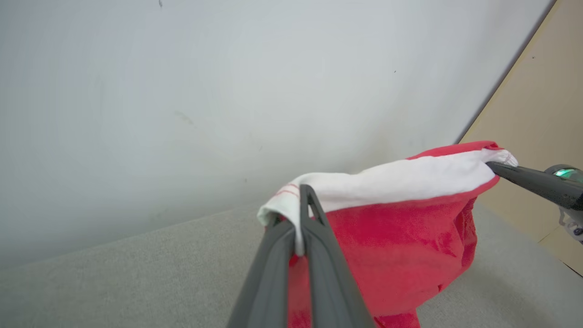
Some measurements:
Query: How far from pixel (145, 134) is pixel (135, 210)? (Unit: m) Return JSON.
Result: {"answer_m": 0.161}
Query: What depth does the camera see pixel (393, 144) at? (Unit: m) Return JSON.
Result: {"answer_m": 0.707}
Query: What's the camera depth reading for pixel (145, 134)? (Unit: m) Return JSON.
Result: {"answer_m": 0.339}
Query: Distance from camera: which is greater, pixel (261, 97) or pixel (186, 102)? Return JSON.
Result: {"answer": "pixel (261, 97)"}
